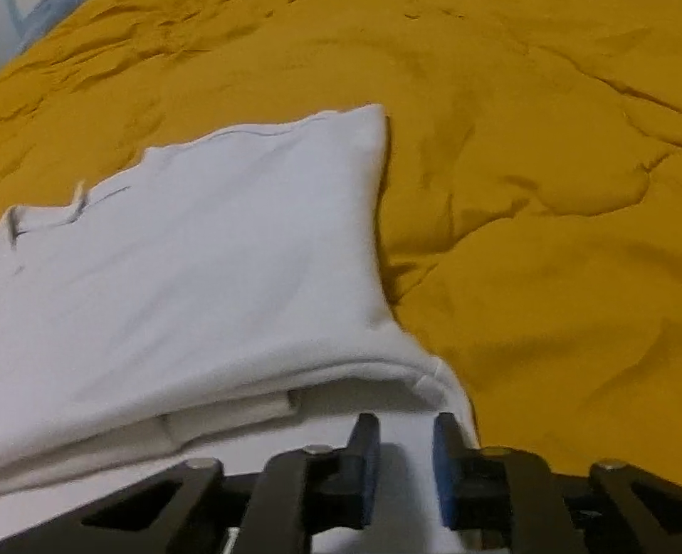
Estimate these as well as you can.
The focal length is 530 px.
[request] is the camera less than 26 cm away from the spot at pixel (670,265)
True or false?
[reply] true
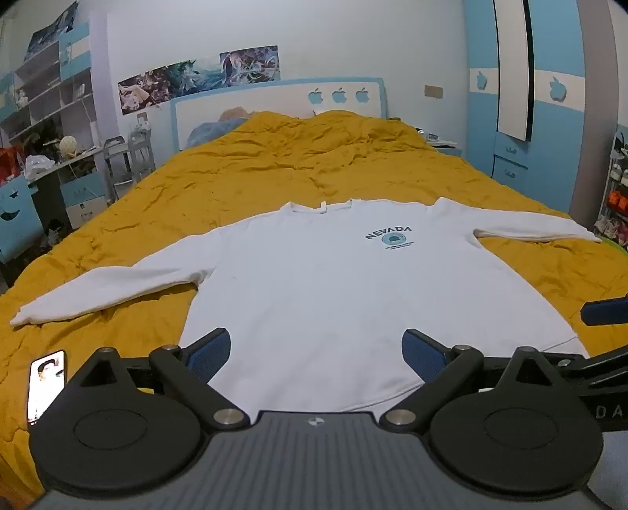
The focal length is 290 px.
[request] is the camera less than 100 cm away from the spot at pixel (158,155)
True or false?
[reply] false
